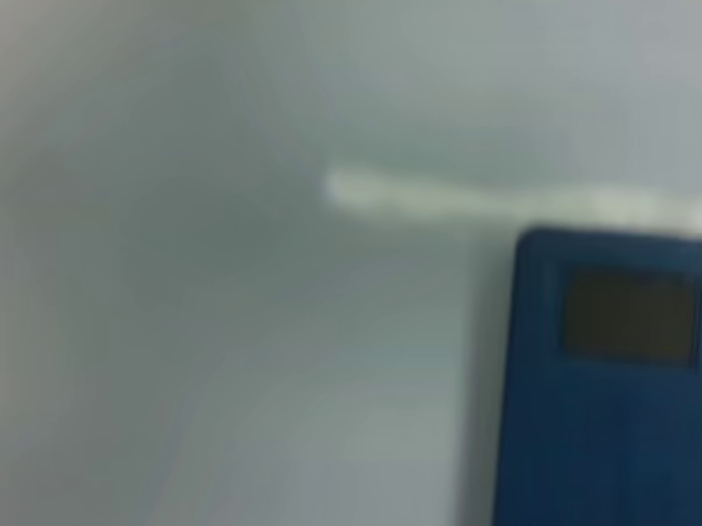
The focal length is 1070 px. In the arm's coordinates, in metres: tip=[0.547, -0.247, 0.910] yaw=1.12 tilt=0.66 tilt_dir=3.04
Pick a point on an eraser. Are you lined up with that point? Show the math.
Eraser: pixel (621, 438)
Where the gripper would land if lowered straight down: (507, 466)
Offset right in the picture ≈ 0.026 m
Offset up in the picture ≈ 0.006 m
Picture right, in the arm's axes = (cos(yaw), sin(yaw)) = (cos(1.12), sin(1.12)) = (0.436, 0.900)
Picture up, in the arm's axes = (-sin(yaw), cos(yaw)) = (-0.900, 0.436)
Move = offset right × picture right + offset up × picture up = 0.026 × (0.436, 0.900) + 0.006 × (-0.900, 0.436) = (0.006, 0.026) m
Goal = tip + move = (0.547, -0.247) + (0.006, 0.026) = (0.553, -0.221) m
Length of the move = √(0.006² + 0.026²) = 0.027 m
Lined up (within 0.02 m)? 0.027 ≥ 0.02, so no
